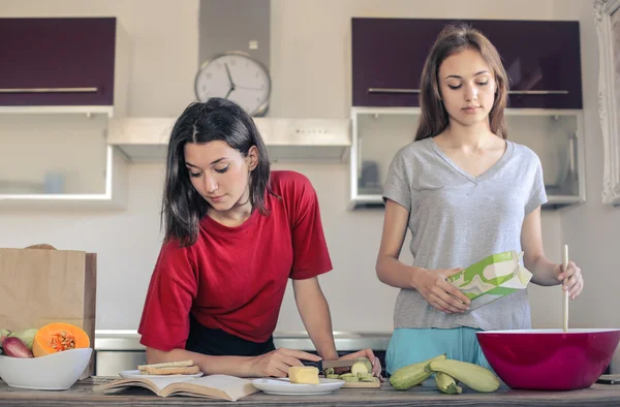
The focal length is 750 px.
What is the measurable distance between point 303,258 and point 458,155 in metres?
0.45

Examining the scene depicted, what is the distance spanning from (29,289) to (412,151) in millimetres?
903

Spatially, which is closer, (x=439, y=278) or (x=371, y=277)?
(x=439, y=278)

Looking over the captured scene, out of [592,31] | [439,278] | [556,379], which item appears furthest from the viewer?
[592,31]

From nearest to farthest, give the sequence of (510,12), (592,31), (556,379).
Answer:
(556,379) → (592,31) → (510,12)

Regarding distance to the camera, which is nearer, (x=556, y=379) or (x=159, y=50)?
(x=556, y=379)

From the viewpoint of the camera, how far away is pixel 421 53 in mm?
3121

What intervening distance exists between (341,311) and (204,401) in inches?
89.2

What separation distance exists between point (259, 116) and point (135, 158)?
60 centimetres

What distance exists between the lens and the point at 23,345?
4.36 feet

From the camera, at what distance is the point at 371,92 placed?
3092 millimetres

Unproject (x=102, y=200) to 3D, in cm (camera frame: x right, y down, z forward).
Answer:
(-86, -1, 312)

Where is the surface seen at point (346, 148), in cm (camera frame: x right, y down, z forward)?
(15, -23, 309)

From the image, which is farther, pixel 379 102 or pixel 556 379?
pixel 379 102

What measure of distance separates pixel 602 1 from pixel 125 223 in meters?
2.16

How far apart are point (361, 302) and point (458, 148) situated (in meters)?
1.69

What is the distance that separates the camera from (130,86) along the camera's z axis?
3418 millimetres

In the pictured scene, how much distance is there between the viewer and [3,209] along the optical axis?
338 centimetres

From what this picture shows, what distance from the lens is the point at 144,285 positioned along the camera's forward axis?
3361mm

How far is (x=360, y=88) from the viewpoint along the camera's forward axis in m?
3.09

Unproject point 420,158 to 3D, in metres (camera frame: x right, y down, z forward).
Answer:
(0.26, -0.11, 1.77)

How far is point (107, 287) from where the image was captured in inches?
132

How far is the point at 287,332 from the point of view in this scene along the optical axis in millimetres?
3287
